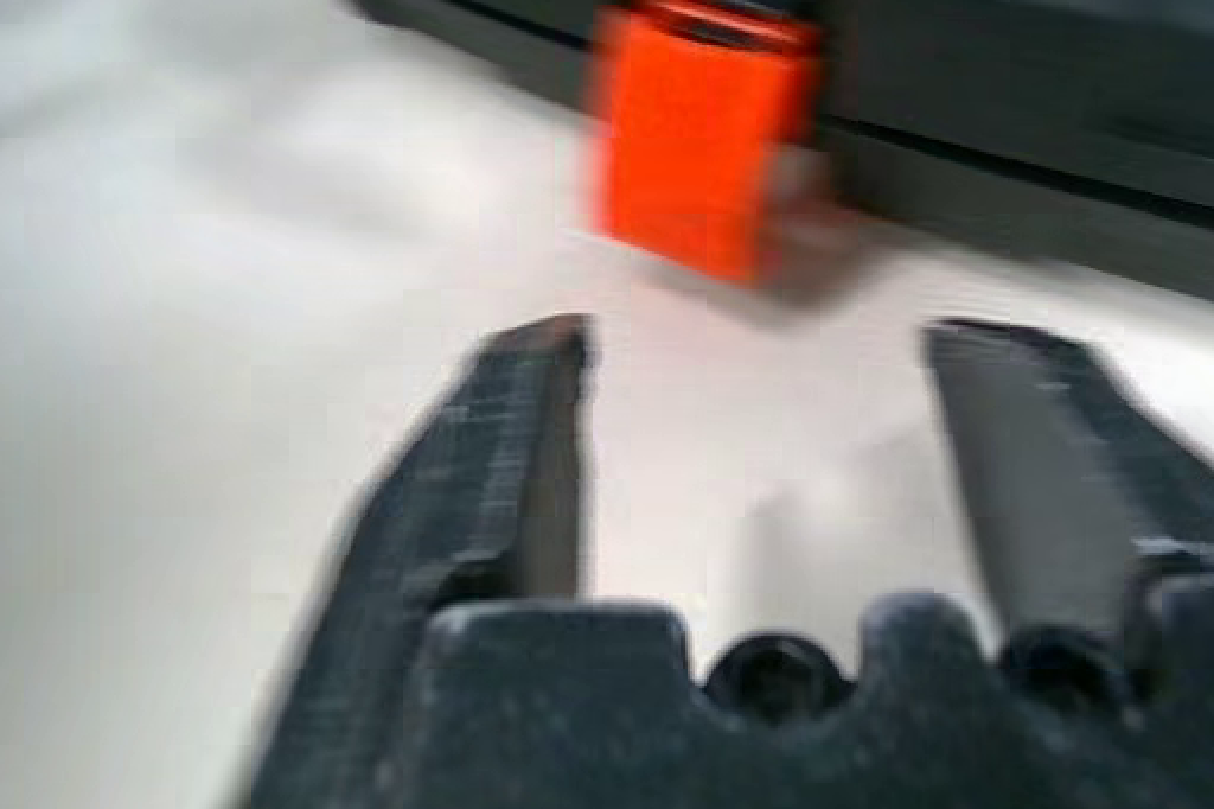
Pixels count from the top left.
Confirm or deny: the orange latch at pixel (703, 79) is wider than 2 inches. Yes or no?
=> no
Give me the depth of the black tool case at pixel (1141, 88). Use inches. Number only.
=> 4.6
